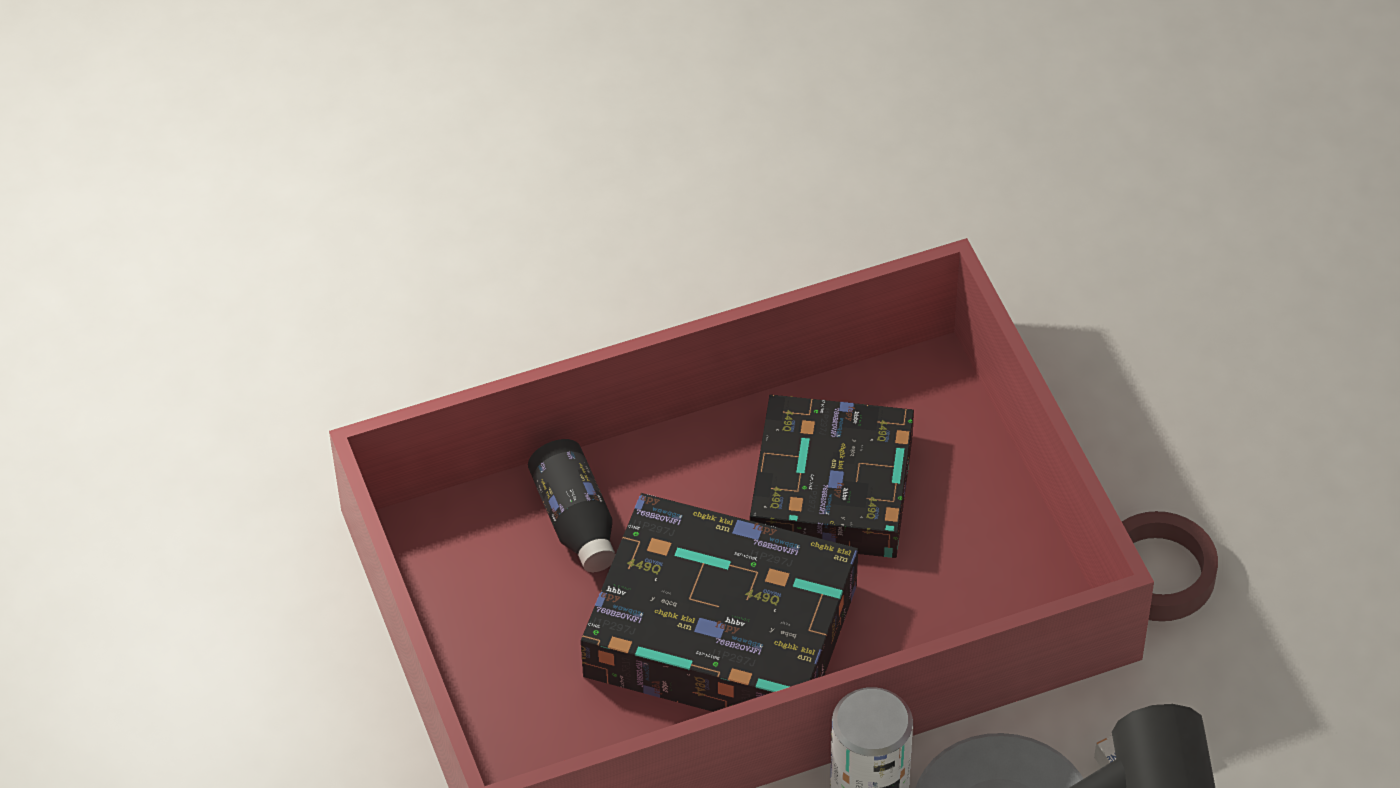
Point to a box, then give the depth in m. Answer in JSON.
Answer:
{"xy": [834, 471], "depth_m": 3.271}

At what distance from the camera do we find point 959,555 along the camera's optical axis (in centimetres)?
326.5

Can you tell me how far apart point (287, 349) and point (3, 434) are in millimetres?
269

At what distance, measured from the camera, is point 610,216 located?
3.508 meters

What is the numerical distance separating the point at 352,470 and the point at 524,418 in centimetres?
17.7

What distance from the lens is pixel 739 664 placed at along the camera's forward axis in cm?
312.9

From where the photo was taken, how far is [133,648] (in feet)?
10.566

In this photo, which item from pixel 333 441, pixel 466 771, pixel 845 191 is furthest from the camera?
pixel 845 191

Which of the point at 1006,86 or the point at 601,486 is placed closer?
the point at 601,486

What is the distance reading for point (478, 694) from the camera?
318.4 centimetres

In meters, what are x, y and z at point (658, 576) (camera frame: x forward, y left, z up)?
(3.184, 0.036, -0.157)

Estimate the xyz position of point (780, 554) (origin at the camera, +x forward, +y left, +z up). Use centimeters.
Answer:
(319.6, -6.9, -13.8)

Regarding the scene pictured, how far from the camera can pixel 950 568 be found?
128.21 inches

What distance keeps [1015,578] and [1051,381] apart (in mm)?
223

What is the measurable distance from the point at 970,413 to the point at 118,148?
0.870 meters

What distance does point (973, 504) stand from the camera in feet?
10.820

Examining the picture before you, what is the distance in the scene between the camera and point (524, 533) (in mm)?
3285

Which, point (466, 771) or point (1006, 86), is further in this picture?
point (1006, 86)
